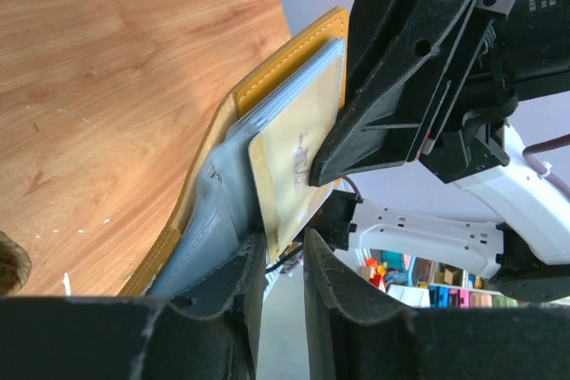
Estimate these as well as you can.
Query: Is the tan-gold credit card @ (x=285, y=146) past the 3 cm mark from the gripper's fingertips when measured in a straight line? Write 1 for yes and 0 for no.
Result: 1
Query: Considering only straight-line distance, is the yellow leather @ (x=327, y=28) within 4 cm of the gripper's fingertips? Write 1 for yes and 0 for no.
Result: 0
